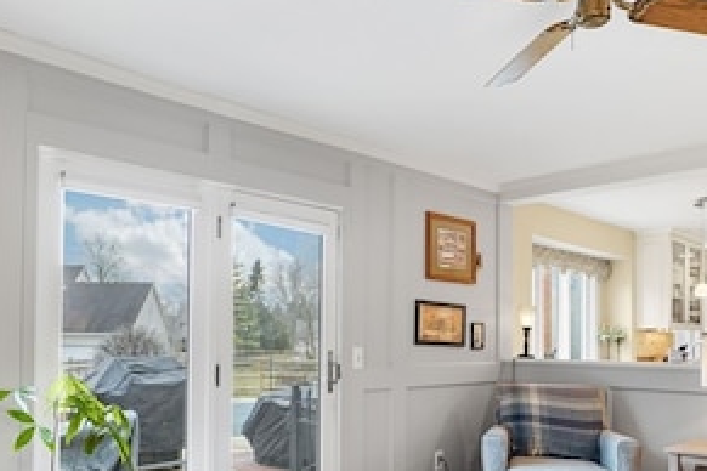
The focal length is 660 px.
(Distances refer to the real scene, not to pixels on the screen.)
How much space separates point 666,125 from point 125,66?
289 centimetres

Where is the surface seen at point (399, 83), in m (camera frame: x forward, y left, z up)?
(3.28, -0.22, 0.70)

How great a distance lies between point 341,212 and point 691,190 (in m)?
3.16

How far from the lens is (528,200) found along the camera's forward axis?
5.23 metres

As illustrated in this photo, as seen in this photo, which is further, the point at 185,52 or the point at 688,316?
the point at 688,316

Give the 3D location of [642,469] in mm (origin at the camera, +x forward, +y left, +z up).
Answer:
(4342, -1944, -1590)

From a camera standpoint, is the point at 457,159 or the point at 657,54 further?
the point at 457,159

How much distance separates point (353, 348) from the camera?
13.2ft

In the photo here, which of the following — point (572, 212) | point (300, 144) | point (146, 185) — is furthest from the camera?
point (572, 212)

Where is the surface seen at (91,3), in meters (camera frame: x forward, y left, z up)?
(2.53, 0.97, 0.84)

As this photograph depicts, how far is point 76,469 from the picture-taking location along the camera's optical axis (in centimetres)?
283

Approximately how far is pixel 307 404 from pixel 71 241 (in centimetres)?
163

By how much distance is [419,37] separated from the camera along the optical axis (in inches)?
110

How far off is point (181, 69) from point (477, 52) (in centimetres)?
131

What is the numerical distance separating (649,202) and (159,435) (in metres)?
4.77

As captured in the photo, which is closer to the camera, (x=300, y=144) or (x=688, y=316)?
(x=300, y=144)

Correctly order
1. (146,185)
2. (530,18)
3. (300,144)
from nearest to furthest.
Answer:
(530,18) < (146,185) < (300,144)

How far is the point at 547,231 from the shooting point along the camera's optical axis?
20.3 feet

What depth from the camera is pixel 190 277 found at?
3369mm

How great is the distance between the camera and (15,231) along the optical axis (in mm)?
2724

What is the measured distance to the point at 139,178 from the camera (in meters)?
3.19

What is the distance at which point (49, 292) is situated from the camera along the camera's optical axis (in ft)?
9.31

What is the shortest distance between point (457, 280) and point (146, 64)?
268 cm
